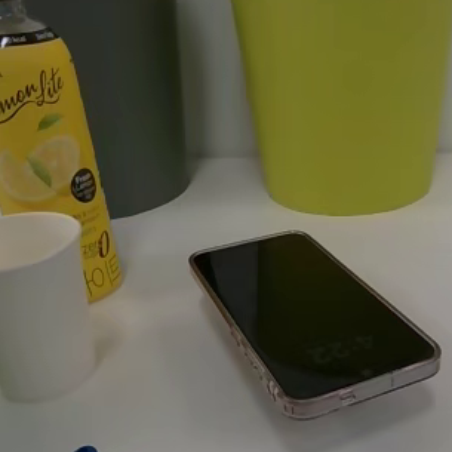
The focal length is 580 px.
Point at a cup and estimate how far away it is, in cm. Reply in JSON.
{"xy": [24, 298], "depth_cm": 26.8}
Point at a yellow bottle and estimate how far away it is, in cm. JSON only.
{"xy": [21, 95], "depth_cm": 31.8}
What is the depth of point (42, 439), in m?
0.28
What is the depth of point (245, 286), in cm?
32.5
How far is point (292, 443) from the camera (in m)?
0.27
